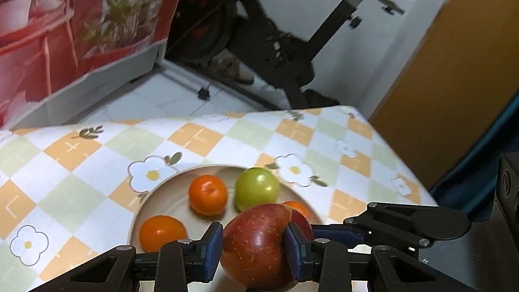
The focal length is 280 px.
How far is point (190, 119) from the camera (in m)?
0.388
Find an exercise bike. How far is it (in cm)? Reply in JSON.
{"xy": [209, 24], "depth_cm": 109.8}
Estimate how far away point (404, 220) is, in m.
0.178
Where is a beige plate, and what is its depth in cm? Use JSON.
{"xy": [168, 198], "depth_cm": 26.2}
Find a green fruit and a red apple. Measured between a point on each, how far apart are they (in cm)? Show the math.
Green fruit: pixel (257, 187), depth ≈ 27.2 cm
Red apple: pixel (253, 259), depth ≈ 14.5 cm
Offset in the image plane ≈ 2.9 cm
Depth offset = 27.2 - 14.5 = 12.7 cm
Total distance = sqrt(offset in the image plane^2 + depth offset^2) = sqrt(2.9^2 + 12.7^2) = 13.0 cm
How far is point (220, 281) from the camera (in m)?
0.235
